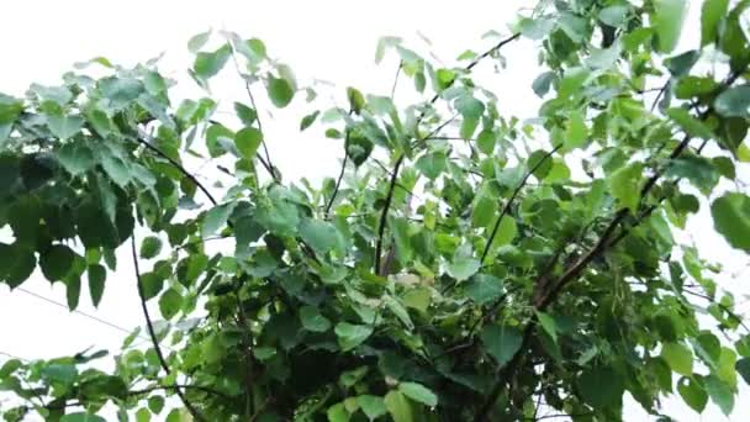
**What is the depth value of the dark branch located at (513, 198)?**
9 feet.

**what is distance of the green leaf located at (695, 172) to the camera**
7 feet.

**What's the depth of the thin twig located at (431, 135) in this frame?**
10 feet.

